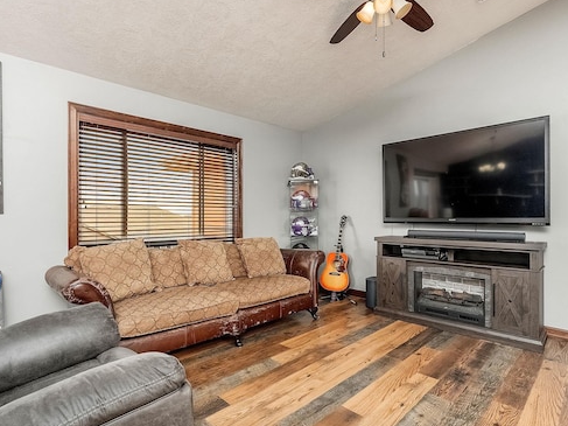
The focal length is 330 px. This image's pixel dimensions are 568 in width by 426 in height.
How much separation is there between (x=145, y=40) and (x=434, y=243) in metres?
3.09

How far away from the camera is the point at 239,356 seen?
2.56 meters

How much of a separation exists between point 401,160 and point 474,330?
1884mm

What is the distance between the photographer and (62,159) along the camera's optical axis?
2831 millimetres

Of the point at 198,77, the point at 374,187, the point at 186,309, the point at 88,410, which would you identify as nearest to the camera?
the point at 88,410

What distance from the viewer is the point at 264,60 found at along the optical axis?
3.11m

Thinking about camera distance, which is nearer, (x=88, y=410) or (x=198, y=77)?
(x=88, y=410)

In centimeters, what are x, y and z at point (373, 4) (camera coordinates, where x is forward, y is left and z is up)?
(203, -56, 129)

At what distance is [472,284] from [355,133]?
2.32m

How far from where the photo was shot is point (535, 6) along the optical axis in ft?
9.96

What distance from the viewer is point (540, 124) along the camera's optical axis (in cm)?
278

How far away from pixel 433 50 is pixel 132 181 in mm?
3374

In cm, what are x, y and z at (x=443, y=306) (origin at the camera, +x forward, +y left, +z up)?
(320, -159, -92)

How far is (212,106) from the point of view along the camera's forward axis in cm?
377

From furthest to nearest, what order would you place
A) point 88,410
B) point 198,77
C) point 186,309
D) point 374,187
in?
point 374,187
point 198,77
point 186,309
point 88,410

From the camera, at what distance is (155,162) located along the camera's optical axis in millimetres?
3415

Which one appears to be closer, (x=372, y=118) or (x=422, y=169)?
(x=422, y=169)

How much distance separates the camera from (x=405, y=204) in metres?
3.68

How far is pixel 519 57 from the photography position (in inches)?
123

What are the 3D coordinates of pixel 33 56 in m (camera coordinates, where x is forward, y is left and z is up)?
(2.61, 1.95, 1.22)

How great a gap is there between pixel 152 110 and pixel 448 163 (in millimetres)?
3069

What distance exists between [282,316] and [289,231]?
1.69m

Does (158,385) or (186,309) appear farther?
(186,309)
